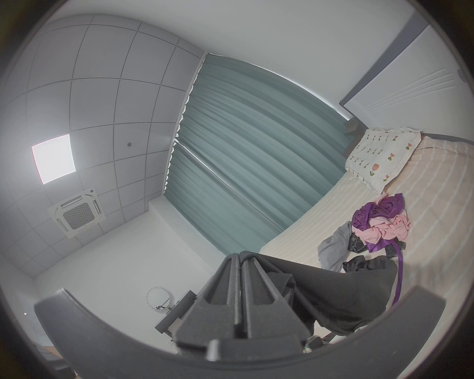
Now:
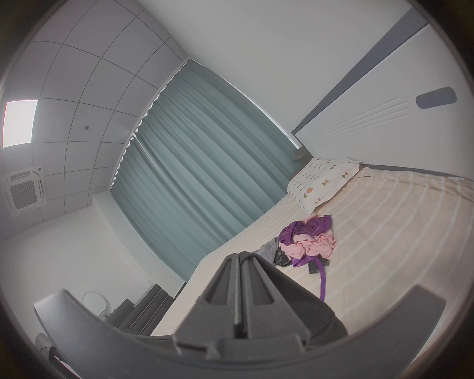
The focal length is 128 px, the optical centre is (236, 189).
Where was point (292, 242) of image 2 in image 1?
[369, 226]
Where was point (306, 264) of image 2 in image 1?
[382, 249]
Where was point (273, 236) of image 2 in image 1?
[342, 221]
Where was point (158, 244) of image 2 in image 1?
[215, 236]
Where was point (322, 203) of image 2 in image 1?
[390, 181]
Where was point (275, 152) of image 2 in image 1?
[324, 128]
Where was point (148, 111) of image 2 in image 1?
[183, 114]
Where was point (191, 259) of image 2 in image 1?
[249, 248]
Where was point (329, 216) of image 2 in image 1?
[401, 195]
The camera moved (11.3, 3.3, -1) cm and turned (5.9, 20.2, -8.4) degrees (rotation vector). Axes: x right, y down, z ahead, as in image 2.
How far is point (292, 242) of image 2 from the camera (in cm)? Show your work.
Match in image 1: (369, 226)
Lens distortion: too large to triangulate
Depth ≈ 51.8 cm
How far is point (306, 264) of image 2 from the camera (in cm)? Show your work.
Match in image 1: (382, 249)
Lens distortion: too large to triangulate
Depth ≈ 44.8 cm
